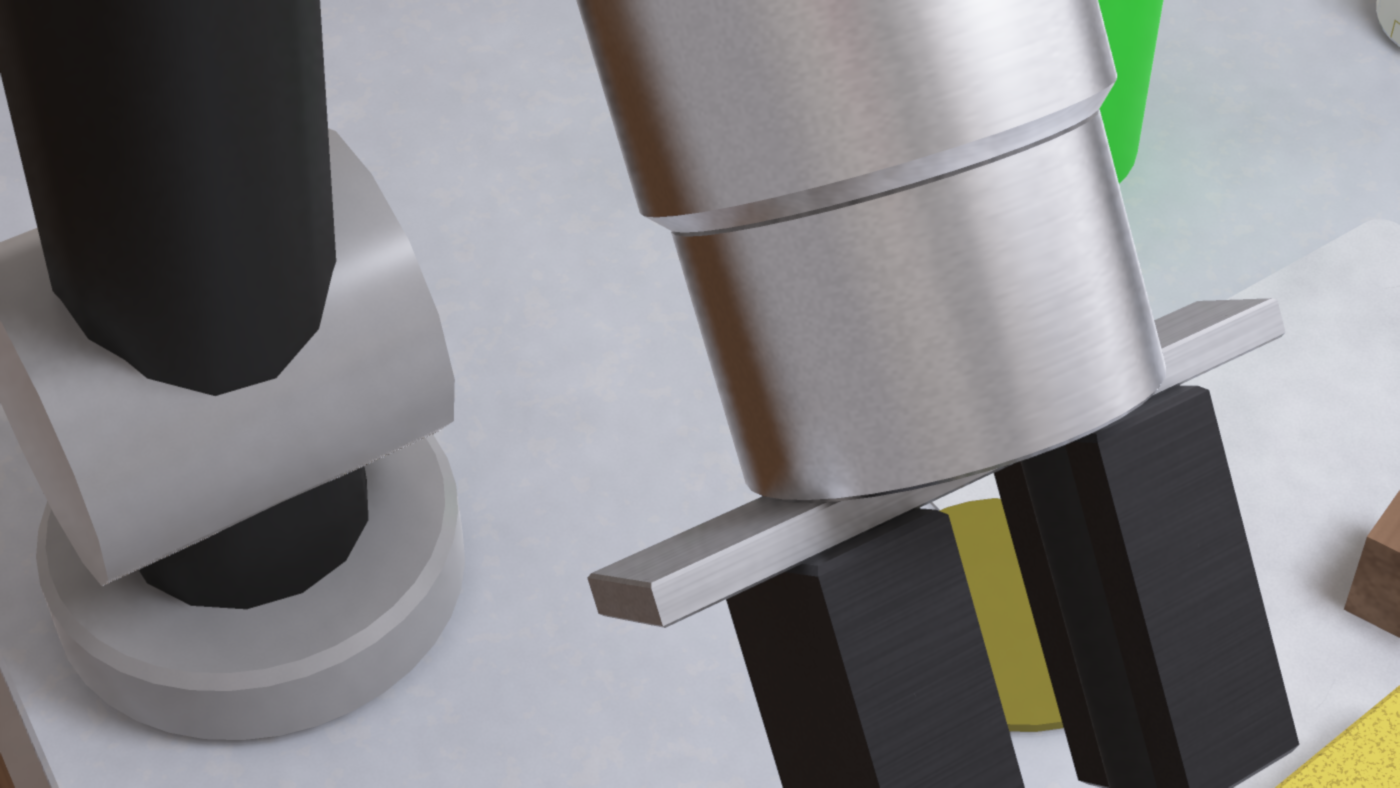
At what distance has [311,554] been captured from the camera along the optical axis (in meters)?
0.728

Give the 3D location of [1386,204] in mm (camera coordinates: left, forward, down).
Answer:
(-276, 910, -76)

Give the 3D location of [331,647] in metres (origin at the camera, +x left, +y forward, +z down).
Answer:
(0.117, 0.720, 0.081)

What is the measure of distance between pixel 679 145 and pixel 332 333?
398 mm

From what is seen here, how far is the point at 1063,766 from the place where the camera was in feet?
2.389

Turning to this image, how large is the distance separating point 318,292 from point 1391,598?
366 mm

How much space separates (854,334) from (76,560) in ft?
1.708

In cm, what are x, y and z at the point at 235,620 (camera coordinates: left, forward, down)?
(14.9, 72.8, 7.3)

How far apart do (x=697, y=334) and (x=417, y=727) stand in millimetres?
202

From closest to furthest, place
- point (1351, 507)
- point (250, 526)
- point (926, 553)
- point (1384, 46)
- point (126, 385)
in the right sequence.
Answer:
point (926, 553)
point (126, 385)
point (250, 526)
point (1351, 507)
point (1384, 46)

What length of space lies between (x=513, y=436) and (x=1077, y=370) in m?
0.558

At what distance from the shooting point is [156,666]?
0.716 meters

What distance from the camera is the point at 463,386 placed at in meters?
0.847

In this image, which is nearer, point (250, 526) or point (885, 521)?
point (885, 521)

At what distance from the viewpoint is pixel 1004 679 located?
2.444 ft

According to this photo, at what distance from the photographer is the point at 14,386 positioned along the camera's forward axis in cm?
67.5

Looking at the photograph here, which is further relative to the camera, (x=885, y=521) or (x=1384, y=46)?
(x=1384, y=46)

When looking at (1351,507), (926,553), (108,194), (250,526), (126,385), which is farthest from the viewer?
(1351,507)

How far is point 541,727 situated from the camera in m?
0.741

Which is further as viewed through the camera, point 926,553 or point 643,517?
point 643,517

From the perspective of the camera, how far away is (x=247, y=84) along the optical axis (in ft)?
1.815

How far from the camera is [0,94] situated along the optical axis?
38.09 inches

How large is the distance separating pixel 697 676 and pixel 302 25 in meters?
0.284
